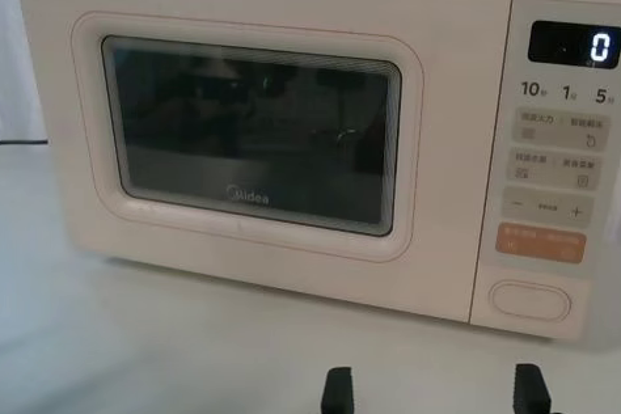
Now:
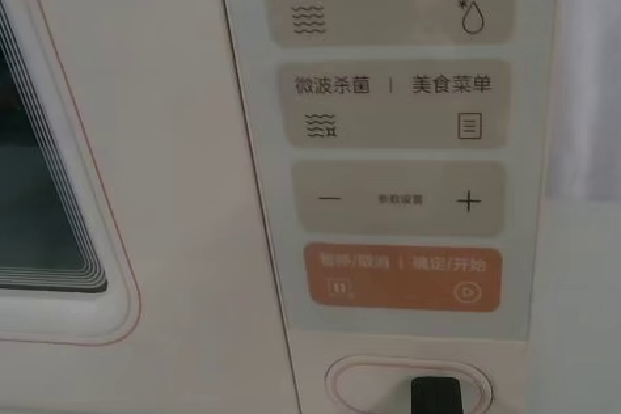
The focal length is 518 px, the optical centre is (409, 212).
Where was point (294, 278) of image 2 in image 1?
[490, 238]
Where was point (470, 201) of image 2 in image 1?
[577, 211]
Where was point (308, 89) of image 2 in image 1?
[520, 158]
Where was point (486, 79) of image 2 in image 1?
[592, 164]
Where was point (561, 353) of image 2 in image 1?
[598, 316]
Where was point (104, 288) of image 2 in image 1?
[386, 235]
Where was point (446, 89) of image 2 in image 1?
[576, 166]
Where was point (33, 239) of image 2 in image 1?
[364, 206]
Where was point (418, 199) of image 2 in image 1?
[555, 208]
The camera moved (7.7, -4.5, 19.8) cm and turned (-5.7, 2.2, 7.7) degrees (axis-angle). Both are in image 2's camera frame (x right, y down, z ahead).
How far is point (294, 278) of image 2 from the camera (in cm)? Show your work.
Match in image 1: (490, 238)
Lens distortion: small
Without the rotation = (490, 238) rotated by (5.7, -2.2, -7.7) degrees = (469, 177)
Shift in x = 469 - 294 = 175 px
Pixels from centre = 469 - 409 = 60 px
Depth = (focal length × move right - pixels from centre × move ahead) / shift = (518 × 7.7 - 60 × 19.8) / 175 = (3988.6 - 1188) / 175 = 2800.6 / 175 = 16.0 cm
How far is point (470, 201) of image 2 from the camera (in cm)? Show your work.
Match in image 1: (577, 211)
Lens distortion: small
Without the rotation = (577, 211) rotated by (5.7, -2.2, -7.7) degrees = (551, 139)
Shift in x = 551 - 470 = 81 px
Pixels from centre = 551 - 409 = 142 px
Depth = (focal length × move right - pixels from centre × move ahead) / shift = (518 × 7.7 - 142 × 19.8) / 81 = (3988.6 - 2811.6) / 81 = 1177 / 81 = 14.5 cm
